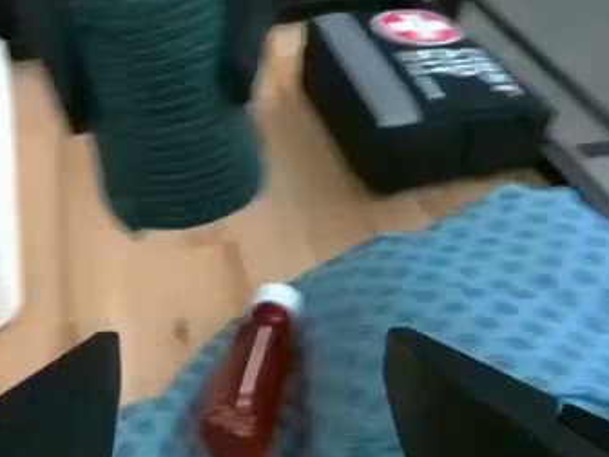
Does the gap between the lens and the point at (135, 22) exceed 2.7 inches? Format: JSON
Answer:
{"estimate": true}
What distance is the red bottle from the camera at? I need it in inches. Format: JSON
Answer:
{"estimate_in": 10.9}
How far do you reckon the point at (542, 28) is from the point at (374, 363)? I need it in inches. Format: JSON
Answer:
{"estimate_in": 101.1}
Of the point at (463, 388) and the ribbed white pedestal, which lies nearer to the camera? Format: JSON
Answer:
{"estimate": null}
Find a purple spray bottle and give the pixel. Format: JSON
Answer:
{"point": null}
